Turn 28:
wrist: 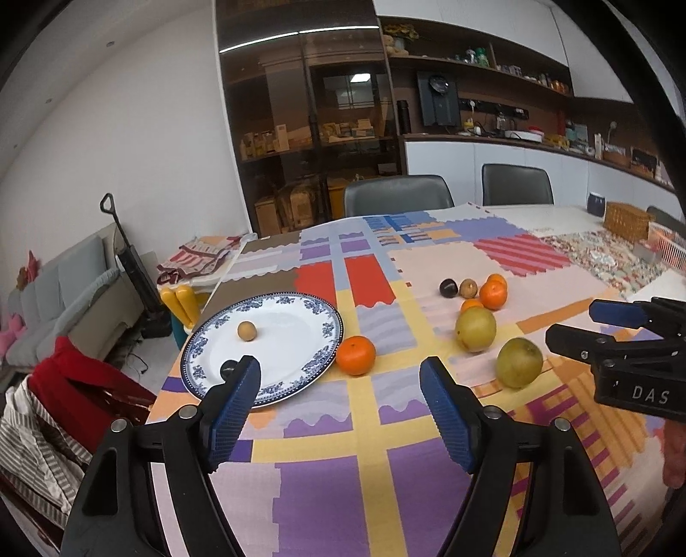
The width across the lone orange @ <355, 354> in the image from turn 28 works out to 4.0 cm.
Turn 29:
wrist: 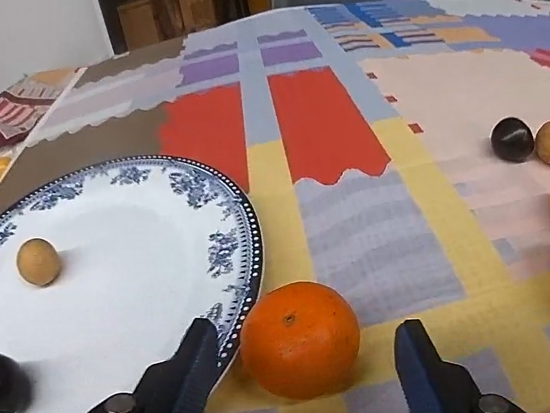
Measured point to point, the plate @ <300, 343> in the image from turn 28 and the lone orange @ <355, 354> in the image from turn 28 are 9.1 cm apart.
